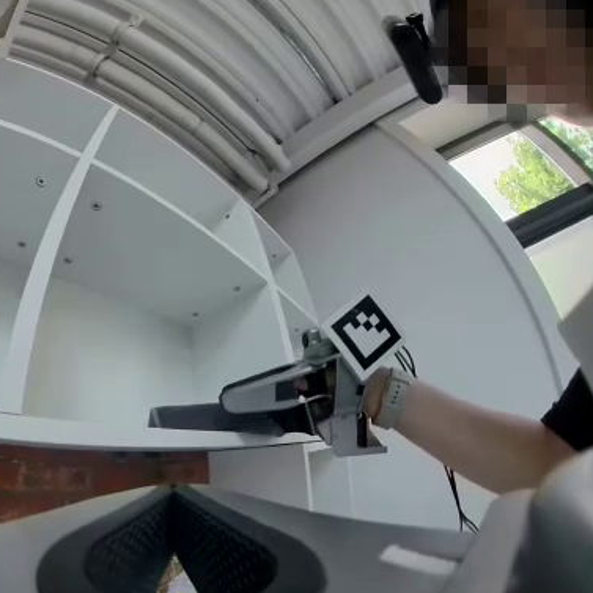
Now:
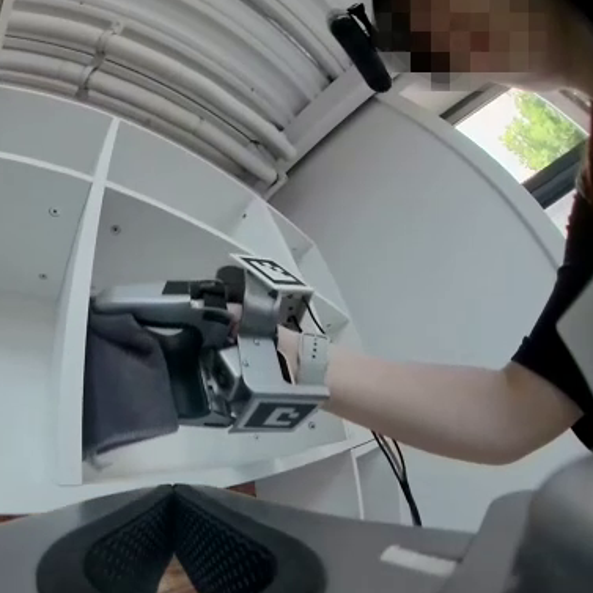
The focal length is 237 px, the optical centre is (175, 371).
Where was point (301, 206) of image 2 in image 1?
[287, 219]
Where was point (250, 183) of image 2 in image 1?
[241, 189]
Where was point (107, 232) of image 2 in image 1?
[88, 207]
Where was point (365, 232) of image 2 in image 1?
[344, 248]
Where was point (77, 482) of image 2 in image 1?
[17, 411]
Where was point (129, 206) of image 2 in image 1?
[115, 187]
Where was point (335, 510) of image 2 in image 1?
[283, 501]
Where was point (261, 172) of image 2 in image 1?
[253, 180]
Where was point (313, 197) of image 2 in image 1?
[300, 210]
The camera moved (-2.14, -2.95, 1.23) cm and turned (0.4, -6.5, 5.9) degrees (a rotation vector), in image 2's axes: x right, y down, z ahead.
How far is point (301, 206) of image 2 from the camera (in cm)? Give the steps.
In image 1: (287, 219)
Lens distortion: too large to triangulate
Estimated depth: about 111.1 cm
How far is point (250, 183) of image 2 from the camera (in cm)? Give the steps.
In image 1: (241, 189)
Lens distortion: too large to triangulate
Estimated depth: about 110.0 cm
